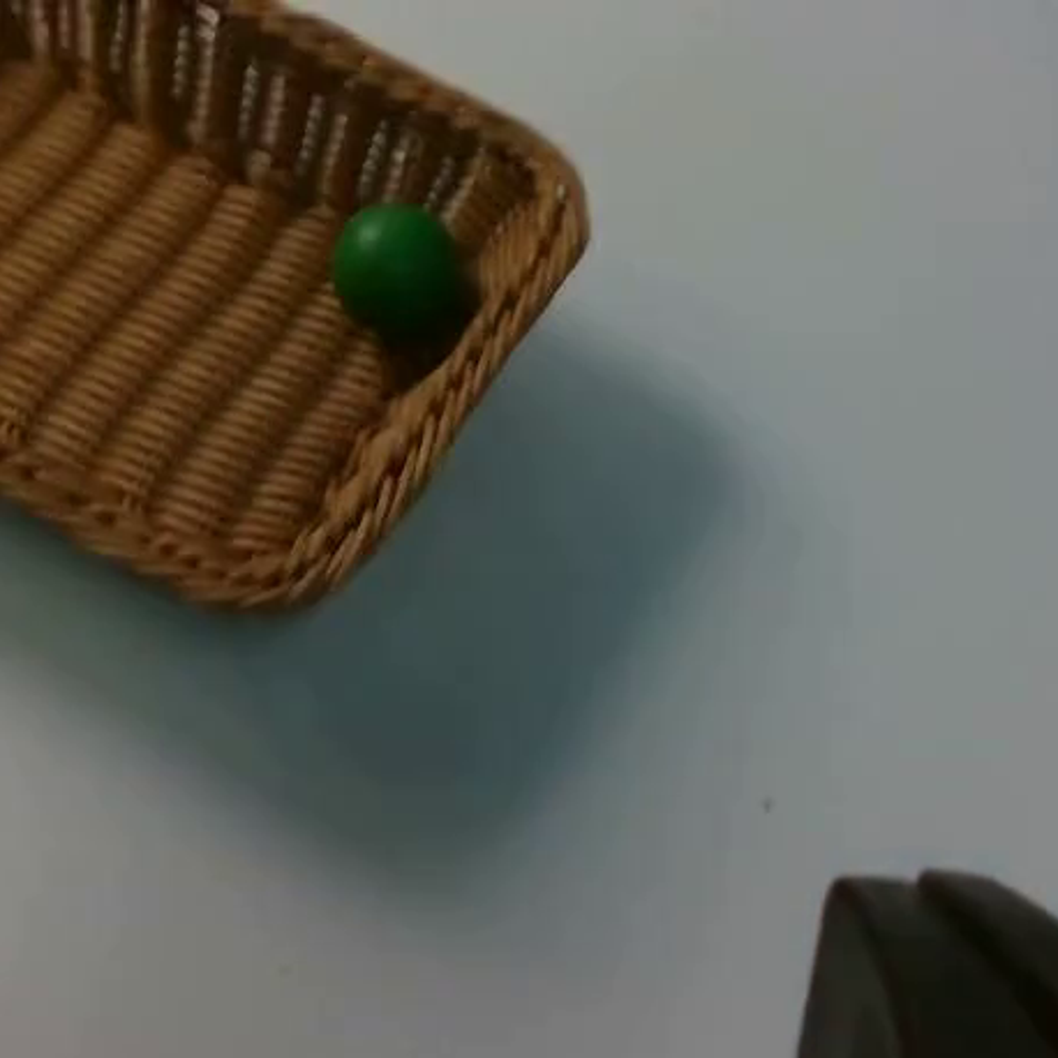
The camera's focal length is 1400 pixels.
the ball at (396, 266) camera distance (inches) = 17.8
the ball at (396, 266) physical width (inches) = 1.7
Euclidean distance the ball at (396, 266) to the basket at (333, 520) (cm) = 10.9
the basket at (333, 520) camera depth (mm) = 386
